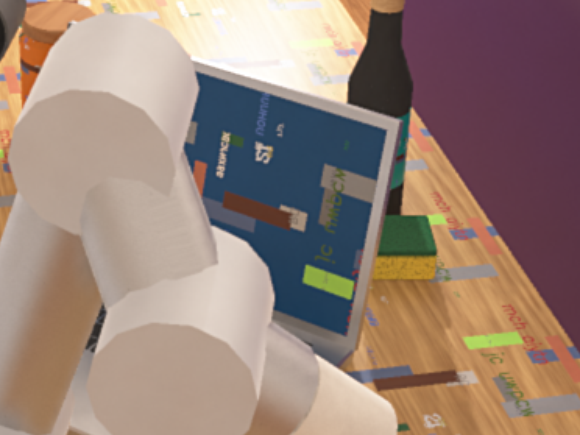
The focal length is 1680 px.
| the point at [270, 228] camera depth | 5 feet. |
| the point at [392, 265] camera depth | 5 feet. |
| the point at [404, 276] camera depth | 5 feet. |
